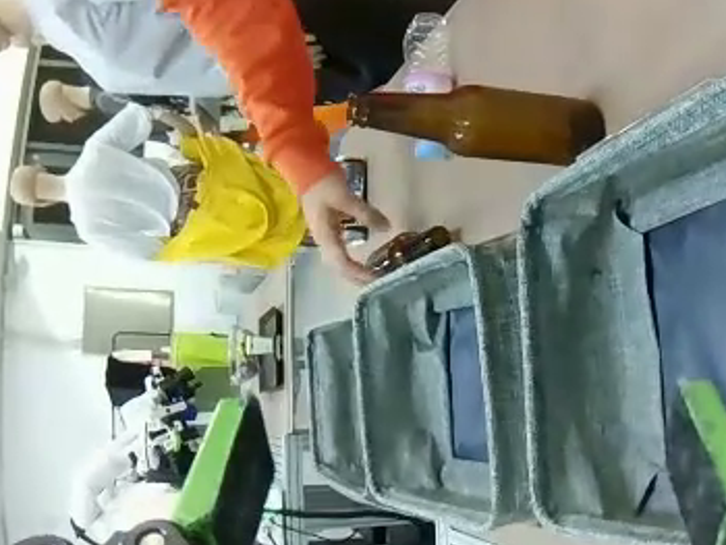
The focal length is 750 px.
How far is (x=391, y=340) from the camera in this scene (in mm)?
808

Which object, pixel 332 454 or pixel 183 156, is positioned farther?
pixel 183 156

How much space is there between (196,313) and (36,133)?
2.00m

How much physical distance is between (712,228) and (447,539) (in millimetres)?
891

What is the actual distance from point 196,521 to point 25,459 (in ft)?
19.53

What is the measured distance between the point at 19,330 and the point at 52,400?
0.61 meters

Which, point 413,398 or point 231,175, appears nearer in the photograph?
point 413,398

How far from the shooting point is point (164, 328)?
6.02m

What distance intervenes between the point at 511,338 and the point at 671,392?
0.418ft

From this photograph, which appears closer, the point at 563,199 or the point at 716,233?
the point at 716,233

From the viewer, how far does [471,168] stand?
776mm

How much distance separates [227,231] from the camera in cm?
268.6

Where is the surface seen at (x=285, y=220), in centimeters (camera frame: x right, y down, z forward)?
(-28.6, -18.6, 272.9)

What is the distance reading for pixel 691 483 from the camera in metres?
0.12

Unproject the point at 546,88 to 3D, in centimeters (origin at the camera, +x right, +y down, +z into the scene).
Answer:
(15.9, -16.0, 62.6)

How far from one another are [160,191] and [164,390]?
0.71m

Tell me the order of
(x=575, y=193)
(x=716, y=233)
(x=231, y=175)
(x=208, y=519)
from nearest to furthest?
(x=208, y=519)
(x=716, y=233)
(x=575, y=193)
(x=231, y=175)

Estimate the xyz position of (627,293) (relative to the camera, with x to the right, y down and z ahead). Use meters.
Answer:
(0.178, 0.016, 0.485)

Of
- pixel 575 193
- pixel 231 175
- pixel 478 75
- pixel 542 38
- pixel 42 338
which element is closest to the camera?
pixel 575 193

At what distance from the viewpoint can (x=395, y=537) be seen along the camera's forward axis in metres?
2.57

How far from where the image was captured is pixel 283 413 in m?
2.44

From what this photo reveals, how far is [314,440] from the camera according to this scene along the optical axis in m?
1.12

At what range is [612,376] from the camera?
0.49 meters
